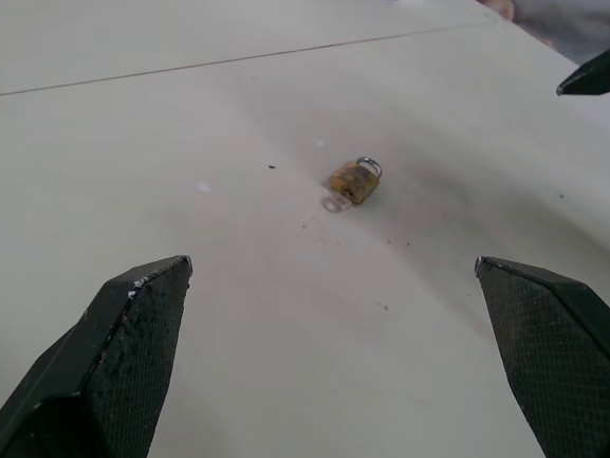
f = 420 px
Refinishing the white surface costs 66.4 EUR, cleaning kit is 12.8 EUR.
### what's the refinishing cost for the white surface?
Refinishing the white surface costs 66.4 EUR.

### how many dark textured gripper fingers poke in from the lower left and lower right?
Two

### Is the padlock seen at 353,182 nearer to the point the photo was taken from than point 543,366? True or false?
False

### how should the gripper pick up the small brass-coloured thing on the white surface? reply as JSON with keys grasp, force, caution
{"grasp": "close on opposite sides of the brass-coloured body", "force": "firm, it looks like solid metal", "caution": "approach slowly so the fingers don't scrape the white surface"}

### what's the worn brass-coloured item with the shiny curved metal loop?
A padlock

